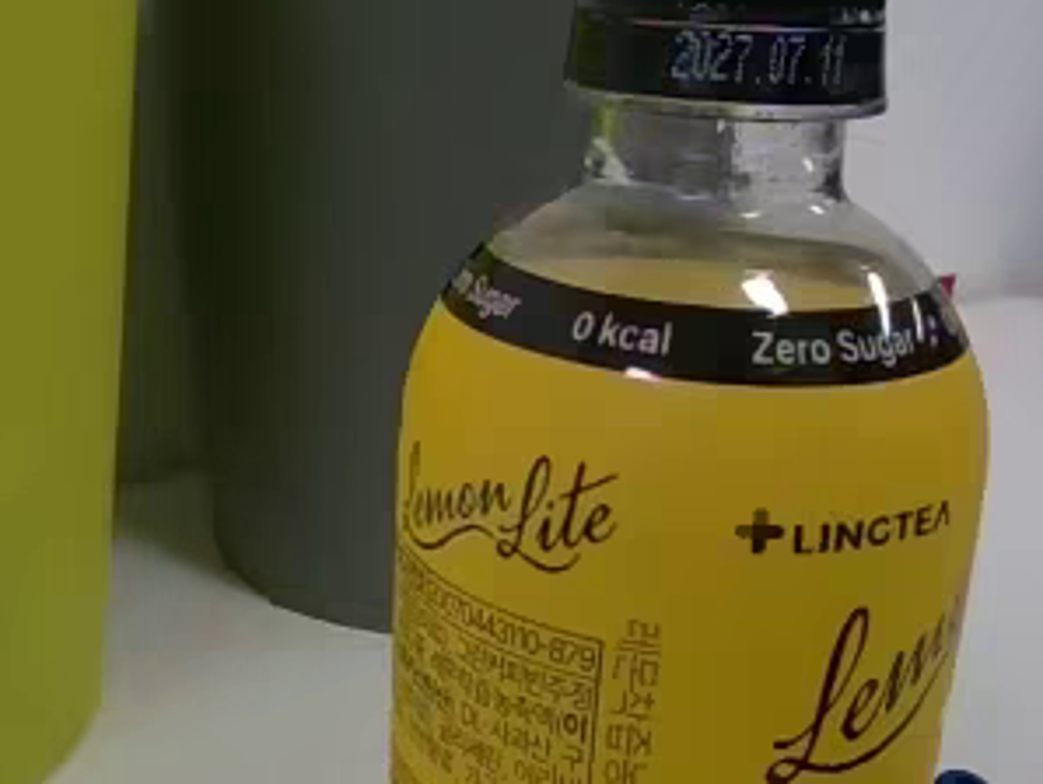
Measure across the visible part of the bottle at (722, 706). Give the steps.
Real span ~ 5.9 cm
Endpoints: (393, 695), (943, 714)
Span in pixels = sqrt((943 - 393)**2 + (714 - 695)**2) = 550 px
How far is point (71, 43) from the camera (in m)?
0.278
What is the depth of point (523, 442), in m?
0.129
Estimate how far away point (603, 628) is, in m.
0.129
